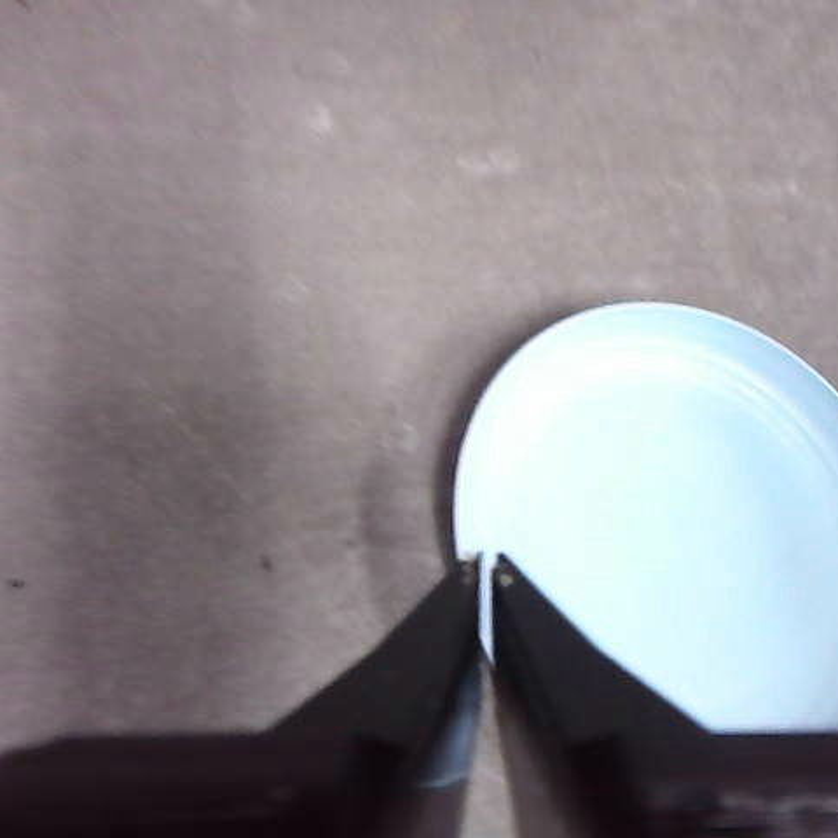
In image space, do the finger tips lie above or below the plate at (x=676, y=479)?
Below
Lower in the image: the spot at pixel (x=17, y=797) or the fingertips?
The spot at pixel (x=17, y=797)
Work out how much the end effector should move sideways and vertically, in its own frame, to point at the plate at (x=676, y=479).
Right by 7.8 cm, then down by 6.8 cm
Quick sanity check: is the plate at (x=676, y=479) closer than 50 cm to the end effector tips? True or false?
True
